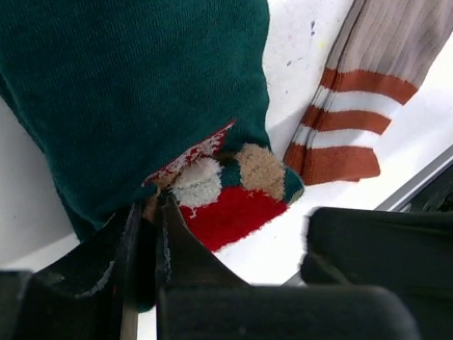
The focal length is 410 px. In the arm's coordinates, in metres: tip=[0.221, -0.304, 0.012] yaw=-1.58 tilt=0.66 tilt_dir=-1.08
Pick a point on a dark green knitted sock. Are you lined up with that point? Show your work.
Dark green knitted sock: pixel (113, 20)
Where the gripper would land if lowered straight down: (141, 191)
Error right in the image: about -0.015 m
Error up in the image: about 0.070 m
Image right, in the arm's axes = (cos(yaw), sin(yaw)) = (cos(-1.58), sin(-1.58)) = (-0.009, -1.000)
Image up, in the arm's axes = (-sin(yaw), cos(yaw)) = (1.000, -0.009)
Move = error right * image right + error up * image up = -0.015 * (-0.009, -1.000) + 0.070 * (1.000, -0.009) = (0.070, 0.014) m
New position = tip + move = (0.221, -0.304) + (0.070, 0.014) = (0.291, -0.290) m
Length of the move = sqrt(0.070^2 + 0.014^2) = 0.071 m
Lined up (within 0.02 m)? 0.071 >= 0.02, so no
